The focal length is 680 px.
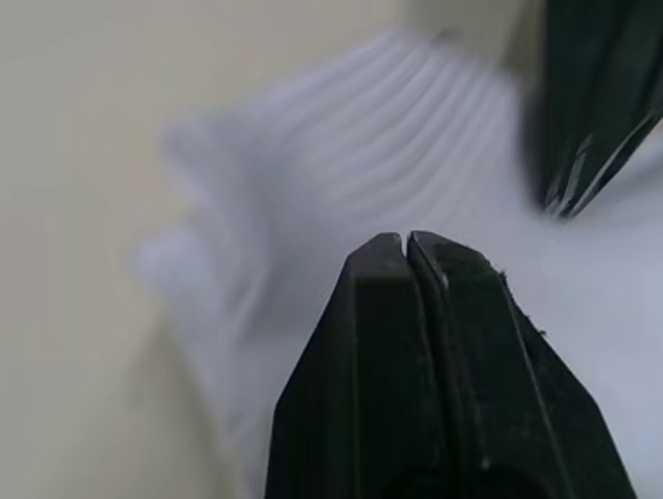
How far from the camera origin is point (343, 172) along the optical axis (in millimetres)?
132

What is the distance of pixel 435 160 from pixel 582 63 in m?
0.033

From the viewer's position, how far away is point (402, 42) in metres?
0.155

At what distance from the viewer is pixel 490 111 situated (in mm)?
140

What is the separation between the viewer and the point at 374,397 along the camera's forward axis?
63 millimetres

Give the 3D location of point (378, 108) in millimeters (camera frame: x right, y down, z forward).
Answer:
(10, -30, 141)

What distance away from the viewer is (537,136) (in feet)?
0.441

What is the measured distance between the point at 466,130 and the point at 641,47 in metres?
0.036

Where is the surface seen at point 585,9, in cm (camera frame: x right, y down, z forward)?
(4.8, -4.6, 12.6)

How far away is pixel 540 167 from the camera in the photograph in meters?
0.131

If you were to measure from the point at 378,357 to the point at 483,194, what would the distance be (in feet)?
0.241

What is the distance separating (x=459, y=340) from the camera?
0.067 metres

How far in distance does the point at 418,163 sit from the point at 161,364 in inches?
2.52

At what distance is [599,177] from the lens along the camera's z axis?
12.2 centimetres

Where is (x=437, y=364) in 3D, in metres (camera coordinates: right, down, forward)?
(0.010, 0.011, 0.067)

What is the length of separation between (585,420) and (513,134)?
8.5cm

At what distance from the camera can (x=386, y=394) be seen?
63 millimetres
